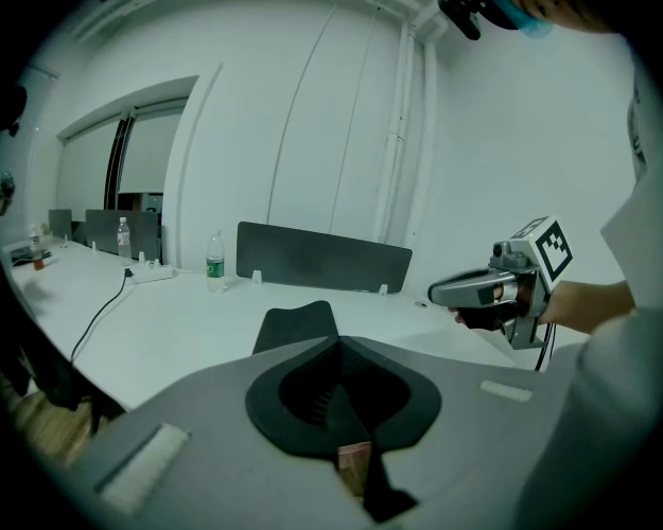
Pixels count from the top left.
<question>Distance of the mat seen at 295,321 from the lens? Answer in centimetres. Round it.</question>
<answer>45 cm</answer>
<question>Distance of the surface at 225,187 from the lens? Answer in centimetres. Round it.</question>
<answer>61 cm</answer>
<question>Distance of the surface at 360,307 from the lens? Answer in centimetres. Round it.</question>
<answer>62 cm</answer>
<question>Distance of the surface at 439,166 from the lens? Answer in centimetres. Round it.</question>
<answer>74 cm</answer>
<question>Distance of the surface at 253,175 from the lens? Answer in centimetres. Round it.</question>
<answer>62 cm</answer>
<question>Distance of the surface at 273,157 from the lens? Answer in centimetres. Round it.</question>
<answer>62 cm</answer>
